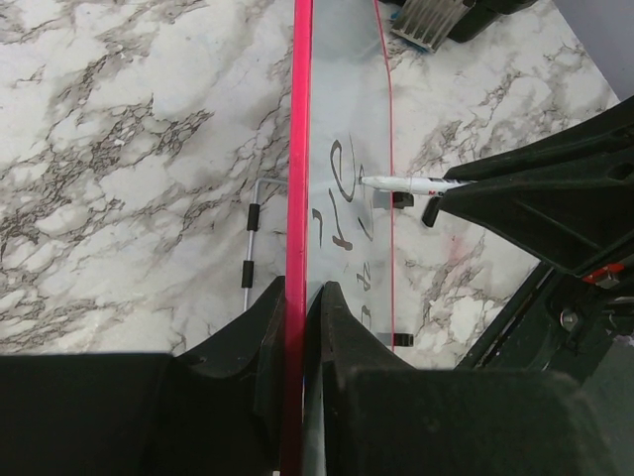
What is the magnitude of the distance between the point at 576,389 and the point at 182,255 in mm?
354

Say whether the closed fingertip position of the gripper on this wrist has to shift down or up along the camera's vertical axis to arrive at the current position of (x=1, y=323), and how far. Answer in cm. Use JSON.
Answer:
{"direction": "down", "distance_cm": 4.5}

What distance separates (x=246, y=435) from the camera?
0.064 metres

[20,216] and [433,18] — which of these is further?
[433,18]

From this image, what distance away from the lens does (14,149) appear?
0.324 metres

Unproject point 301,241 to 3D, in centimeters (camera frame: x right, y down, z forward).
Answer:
(-0.6, 0.0, 12.1)

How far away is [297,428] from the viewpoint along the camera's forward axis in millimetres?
102

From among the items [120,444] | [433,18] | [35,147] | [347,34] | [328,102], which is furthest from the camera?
[433,18]

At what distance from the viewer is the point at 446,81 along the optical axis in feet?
1.620

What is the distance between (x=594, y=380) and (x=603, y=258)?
1.362 ft

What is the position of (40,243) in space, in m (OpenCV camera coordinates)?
(-0.233, 0.001, 0.319)

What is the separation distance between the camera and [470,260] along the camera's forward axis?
463 mm

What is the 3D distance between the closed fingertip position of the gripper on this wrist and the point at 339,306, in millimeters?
37

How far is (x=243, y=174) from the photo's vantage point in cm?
38.5

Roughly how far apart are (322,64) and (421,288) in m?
0.328

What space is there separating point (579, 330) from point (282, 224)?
0.409 meters

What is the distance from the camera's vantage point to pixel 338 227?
17.6 centimetres

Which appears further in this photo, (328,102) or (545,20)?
(545,20)

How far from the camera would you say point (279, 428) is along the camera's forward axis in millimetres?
104

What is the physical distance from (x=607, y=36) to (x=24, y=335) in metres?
0.836

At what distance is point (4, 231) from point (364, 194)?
0.963ft

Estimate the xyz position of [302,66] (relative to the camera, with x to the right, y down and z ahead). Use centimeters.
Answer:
(-0.6, -5.9, 13.1)

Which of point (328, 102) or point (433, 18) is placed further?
point (433, 18)

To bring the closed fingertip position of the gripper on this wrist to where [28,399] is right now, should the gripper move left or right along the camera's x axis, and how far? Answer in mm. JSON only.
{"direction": "left", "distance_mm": 18}

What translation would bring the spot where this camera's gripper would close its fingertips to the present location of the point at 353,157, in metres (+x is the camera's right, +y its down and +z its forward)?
(0.025, -0.067, 0.068)

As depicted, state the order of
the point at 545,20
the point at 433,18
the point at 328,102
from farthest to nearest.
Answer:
the point at 545,20
the point at 433,18
the point at 328,102

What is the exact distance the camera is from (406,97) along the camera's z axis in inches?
18.44
